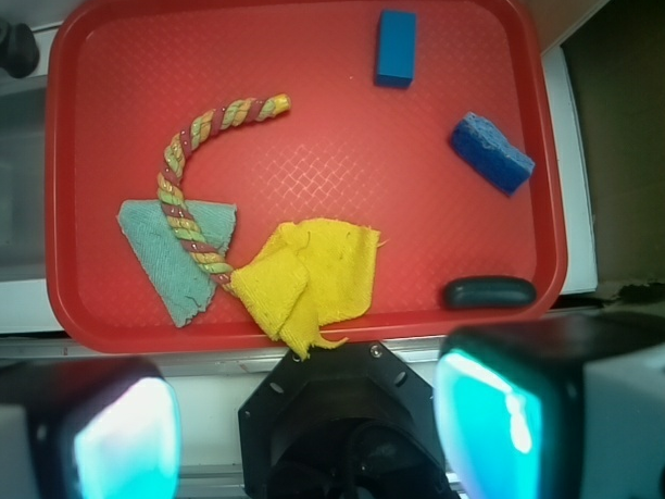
Depth of point x=513, y=303 from the viewer? approx. 26.2 cm
Depth of the sponge at x=492, y=153 from the viewer? approx. 26.2 cm
Give me the range from the camera to point x=364, y=105. approx. 28.1 cm
how far is it the sponge at x=492, y=153 to point x=77, y=260 approx. 32.2 cm
Looking at this photo, what's the depth of point x=168, y=219? approx. 25.0 cm
Distance, point x=364, y=105 to point x=168, y=219? approx. 17.2 cm
distance from camera to point x=490, y=207? approx. 28.3 cm
How far is it from point x=513, y=303 over to point x=490, y=207? approx. 7.6 cm
